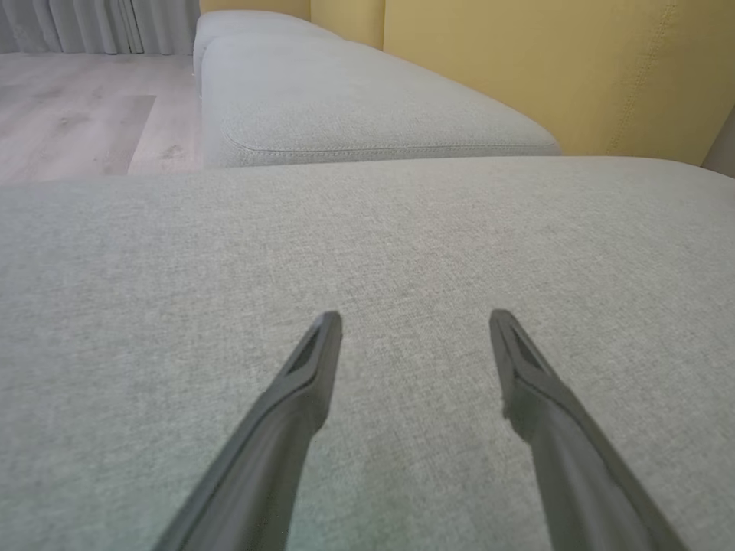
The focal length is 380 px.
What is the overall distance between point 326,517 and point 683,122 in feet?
2.614

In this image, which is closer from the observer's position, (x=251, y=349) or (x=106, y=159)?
(x=251, y=349)

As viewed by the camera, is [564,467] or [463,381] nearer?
[564,467]

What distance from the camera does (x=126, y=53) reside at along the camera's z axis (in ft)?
9.405

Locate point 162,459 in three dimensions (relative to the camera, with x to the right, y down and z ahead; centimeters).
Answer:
(-5.7, 5.1, 10.7)

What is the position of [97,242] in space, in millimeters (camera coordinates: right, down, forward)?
(-130, -16, 195)

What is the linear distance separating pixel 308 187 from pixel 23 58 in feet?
11.094

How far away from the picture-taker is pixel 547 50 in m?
0.680

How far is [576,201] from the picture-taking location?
10.40 inches

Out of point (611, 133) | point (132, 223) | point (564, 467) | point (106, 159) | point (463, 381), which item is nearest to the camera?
point (564, 467)

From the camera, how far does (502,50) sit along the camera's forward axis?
79.9 cm

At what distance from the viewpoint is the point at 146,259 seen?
18.3 cm

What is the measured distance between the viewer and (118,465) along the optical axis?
10.6cm

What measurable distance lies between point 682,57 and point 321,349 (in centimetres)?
73.3

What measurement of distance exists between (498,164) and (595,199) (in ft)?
0.322

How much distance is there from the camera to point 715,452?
11.0 cm

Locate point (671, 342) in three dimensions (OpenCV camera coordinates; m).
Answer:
(0.134, 0.029, 0.148)

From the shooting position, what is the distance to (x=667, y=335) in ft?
0.495

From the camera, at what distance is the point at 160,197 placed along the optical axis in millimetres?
244

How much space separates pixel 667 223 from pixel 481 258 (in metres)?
0.168

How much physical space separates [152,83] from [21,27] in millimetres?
1370

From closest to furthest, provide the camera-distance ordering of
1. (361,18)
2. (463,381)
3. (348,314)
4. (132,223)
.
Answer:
(463,381), (348,314), (132,223), (361,18)

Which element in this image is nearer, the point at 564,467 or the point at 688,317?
the point at 564,467
